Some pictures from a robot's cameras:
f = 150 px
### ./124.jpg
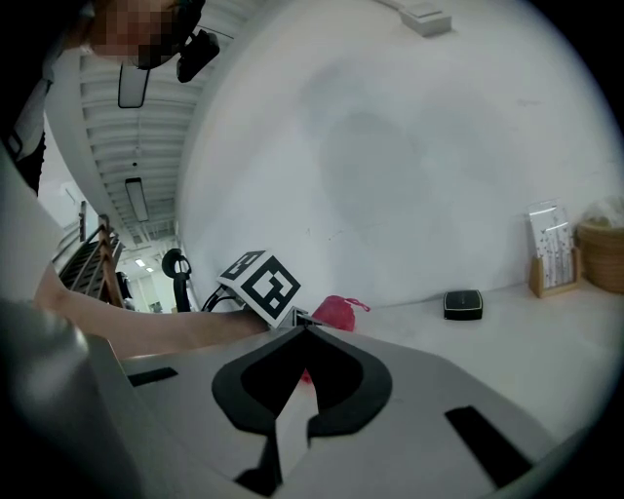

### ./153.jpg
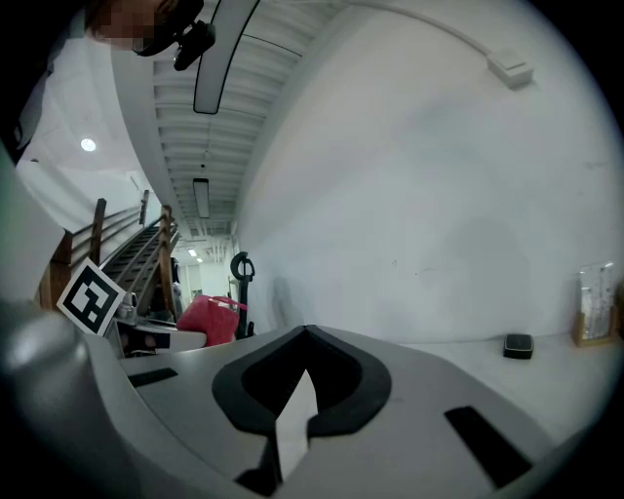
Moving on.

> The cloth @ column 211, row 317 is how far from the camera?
7.1 in.
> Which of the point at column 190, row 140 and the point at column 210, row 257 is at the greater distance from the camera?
The point at column 210, row 257.
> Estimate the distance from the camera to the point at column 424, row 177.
11.6 in.
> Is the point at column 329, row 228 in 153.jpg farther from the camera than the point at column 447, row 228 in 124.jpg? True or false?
True.
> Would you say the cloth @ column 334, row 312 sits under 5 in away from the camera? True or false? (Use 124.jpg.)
False.
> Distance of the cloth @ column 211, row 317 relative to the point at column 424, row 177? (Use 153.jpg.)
20.7 in.
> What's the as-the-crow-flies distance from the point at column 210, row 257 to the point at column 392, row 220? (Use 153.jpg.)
201.0 in.
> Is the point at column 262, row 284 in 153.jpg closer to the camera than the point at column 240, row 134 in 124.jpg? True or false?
False.
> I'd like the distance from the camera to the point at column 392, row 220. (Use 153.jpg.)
15.0 in.
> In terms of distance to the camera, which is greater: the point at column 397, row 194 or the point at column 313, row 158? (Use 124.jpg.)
The point at column 313, row 158.
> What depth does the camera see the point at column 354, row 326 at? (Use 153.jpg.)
20.3 in.
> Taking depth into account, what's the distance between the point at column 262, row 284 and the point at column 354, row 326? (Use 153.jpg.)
44.7 in.
